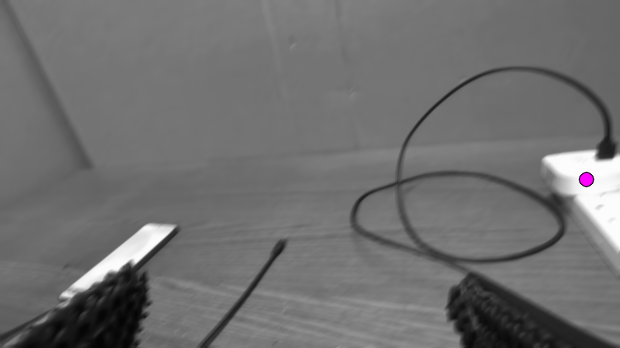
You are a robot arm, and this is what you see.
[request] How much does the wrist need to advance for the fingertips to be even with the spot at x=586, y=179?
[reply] ~22.7 centimetres
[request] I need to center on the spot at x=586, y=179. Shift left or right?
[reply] Right
